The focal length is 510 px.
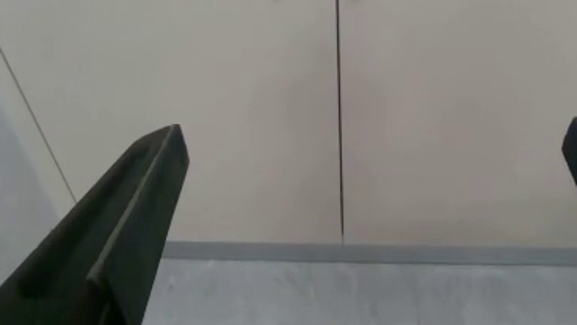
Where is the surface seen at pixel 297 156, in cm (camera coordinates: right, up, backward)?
(1.3, 0.7, -68.3)

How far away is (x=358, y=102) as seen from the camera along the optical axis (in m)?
0.615

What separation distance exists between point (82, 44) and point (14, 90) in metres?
0.124

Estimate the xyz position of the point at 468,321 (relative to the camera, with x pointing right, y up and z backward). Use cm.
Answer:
(28.4, -25.2, -77.9)

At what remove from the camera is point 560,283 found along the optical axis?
31.87 inches

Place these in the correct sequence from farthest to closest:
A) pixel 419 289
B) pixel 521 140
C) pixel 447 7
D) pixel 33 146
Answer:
1. pixel 419 289
2. pixel 33 146
3. pixel 521 140
4. pixel 447 7

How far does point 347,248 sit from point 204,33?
1.459 feet

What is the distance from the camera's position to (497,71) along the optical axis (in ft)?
1.853

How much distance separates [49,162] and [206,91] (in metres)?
0.265

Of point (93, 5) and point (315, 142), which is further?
point (315, 142)

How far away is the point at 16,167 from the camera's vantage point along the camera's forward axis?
2.306ft

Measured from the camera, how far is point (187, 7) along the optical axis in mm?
562

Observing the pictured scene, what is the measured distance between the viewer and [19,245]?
715 mm

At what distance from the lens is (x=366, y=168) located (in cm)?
68.4

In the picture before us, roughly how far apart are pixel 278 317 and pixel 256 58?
429mm

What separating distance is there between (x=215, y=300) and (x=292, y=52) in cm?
45.8

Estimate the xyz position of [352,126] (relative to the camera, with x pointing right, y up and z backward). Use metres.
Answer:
(0.081, 0.044, -0.640)

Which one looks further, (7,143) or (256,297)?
(256,297)

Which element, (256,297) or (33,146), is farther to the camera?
(256,297)

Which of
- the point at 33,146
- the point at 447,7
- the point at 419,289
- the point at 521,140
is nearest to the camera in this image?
the point at 447,7

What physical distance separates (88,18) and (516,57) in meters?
0.478

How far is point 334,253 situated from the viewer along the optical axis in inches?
34.27

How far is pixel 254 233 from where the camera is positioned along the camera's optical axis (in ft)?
2.590
